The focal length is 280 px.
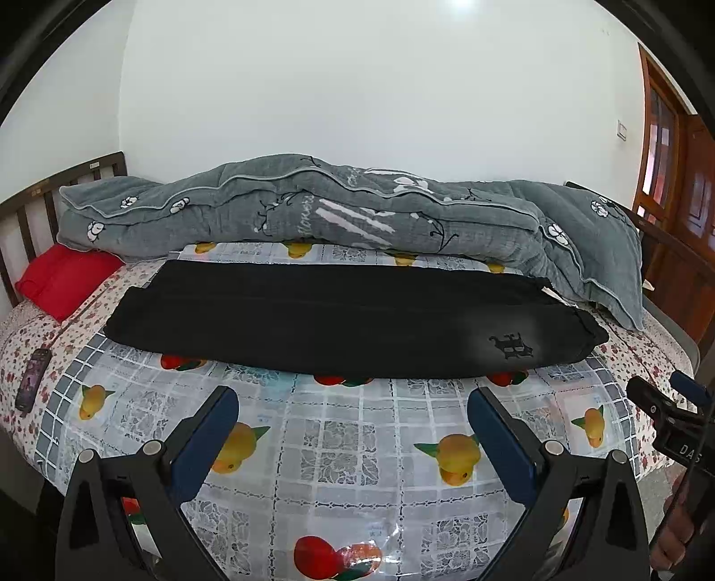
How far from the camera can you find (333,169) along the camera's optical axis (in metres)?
0.617

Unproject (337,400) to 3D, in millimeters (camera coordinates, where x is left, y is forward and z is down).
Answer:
(19, 318, 109)

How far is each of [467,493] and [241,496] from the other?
230 millimetres

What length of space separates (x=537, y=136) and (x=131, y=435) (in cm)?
130.9

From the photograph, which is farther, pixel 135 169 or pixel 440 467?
pixel 135 169

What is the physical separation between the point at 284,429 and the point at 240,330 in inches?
6.90

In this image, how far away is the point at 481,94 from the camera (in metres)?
0.631

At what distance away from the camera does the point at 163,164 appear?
75.7cm

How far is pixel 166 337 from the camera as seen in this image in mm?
361

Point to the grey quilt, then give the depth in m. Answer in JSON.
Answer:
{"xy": [312, 206], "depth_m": 0.584}

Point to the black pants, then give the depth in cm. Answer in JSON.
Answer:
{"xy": [352, 322], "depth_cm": 41.0}

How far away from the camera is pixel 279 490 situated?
0.221 metres

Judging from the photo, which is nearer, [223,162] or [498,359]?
[498,359]

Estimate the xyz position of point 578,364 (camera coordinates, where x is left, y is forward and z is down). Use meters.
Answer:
(-0.414, 0.373, 0.099)

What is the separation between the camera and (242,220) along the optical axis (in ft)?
2.040

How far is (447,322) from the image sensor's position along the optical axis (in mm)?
414

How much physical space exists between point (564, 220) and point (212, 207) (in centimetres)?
98.4

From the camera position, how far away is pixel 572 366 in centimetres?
37.0

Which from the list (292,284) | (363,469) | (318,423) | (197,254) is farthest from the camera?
(197,254)
